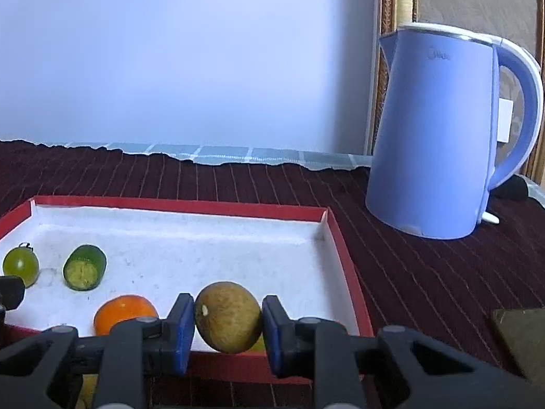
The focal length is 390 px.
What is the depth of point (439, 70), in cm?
34.5
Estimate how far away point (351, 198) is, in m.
0.494
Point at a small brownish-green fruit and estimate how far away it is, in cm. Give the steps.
Position in the image: (227, 316)
Opposite edges: (225, 281), (231, 354)
Size in pixels = √((231 - 225)² + (354 - 281)²) = 73 px
True size ≈ 2.6 cm
Distance = focal length × true size / size in pixels = 390 × 2.6 / 73 = 13.9 cm
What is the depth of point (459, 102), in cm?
34.8
